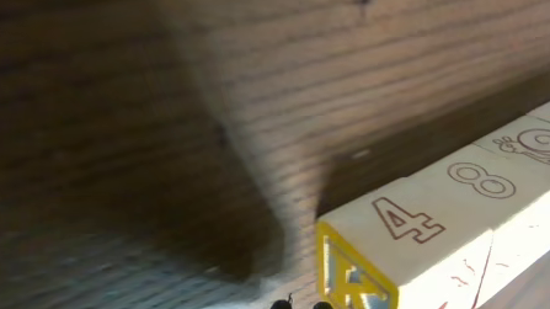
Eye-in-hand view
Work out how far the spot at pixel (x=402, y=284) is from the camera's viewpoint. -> Around 0.076 m
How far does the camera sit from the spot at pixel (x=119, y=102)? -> Around 0.065 m
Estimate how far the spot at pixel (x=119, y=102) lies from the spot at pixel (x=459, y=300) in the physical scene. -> Around 0.087 m
